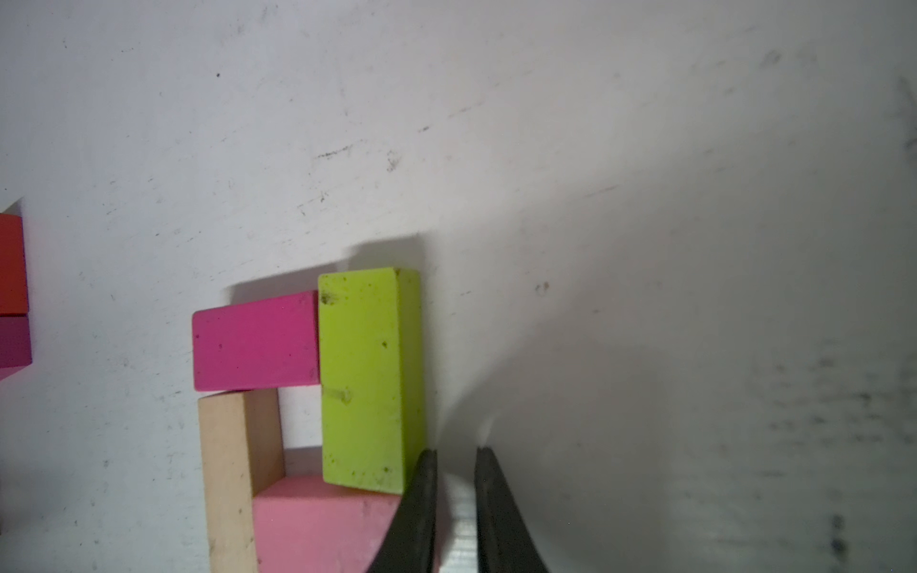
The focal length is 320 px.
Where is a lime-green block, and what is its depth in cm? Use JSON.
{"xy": [369, 377], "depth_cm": 9.6}
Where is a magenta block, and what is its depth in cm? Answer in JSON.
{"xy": [256, 342], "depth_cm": 11.2}
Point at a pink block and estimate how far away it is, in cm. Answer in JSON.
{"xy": [318, 525], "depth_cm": 10.0}
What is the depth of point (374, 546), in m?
0.094
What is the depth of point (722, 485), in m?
0.078
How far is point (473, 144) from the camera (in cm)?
10.3
